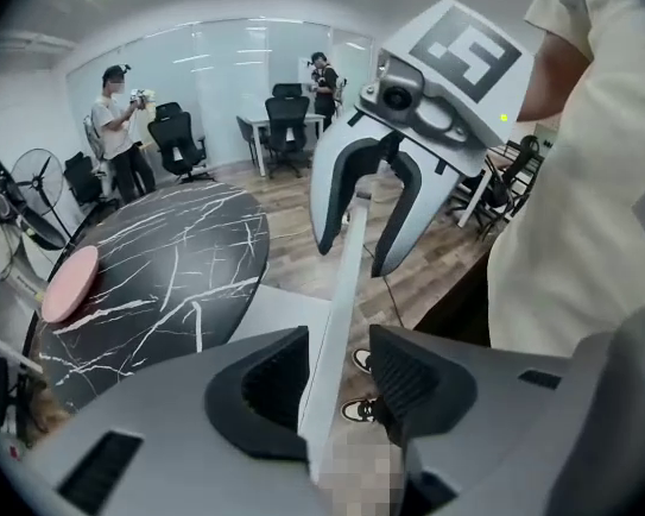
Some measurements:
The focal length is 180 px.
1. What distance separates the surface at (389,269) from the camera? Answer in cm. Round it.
13 cm.
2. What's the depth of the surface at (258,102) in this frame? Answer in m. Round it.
2.21 m.
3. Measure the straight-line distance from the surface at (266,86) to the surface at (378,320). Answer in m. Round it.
3.47 m.
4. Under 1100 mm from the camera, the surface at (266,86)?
No.
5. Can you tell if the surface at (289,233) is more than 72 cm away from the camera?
Yes.
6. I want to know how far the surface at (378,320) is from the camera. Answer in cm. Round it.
101 cm.
